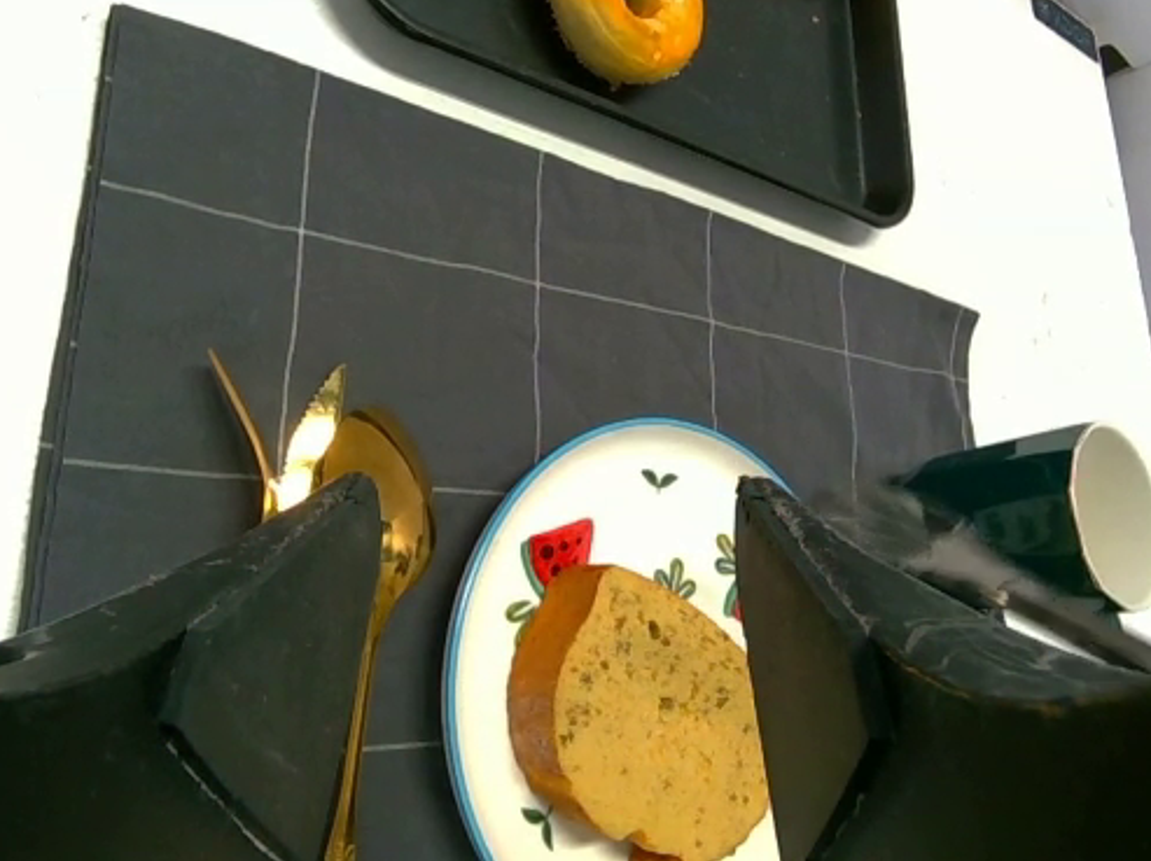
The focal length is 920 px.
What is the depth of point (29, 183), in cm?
27.3
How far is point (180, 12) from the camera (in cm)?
31.3
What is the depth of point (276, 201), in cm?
31.8
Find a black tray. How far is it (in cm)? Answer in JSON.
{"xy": [787, 94], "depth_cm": 51.2}
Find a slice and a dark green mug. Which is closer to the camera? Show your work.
Slice: at (629, 689), depth ≈ 32.7 cm
Dark green mug: at (1058, 500), depth ≈ 38.6 cm
Comparison: 32.7 < 38.6
Closer: slice
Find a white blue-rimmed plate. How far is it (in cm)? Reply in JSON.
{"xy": [654, 479], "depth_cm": 38.3}
